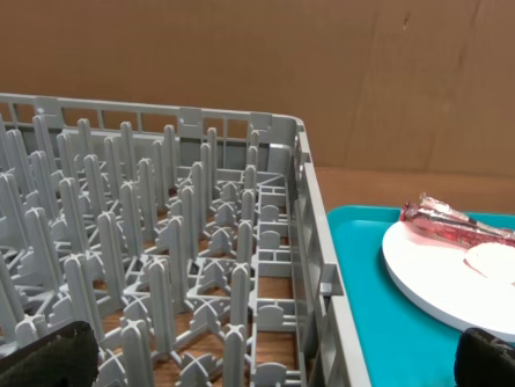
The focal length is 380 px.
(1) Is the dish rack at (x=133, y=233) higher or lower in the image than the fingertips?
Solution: Higher
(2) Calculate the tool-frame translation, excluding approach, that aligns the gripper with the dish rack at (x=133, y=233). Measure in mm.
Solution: Left 132 mm, then down 98 mm
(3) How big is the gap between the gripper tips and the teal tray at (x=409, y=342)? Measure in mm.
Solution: 257 mm
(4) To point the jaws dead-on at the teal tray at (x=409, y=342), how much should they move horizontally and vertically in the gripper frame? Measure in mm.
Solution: Right 110 mm, then down 165 mm
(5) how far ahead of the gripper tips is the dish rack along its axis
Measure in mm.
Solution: 228 mm
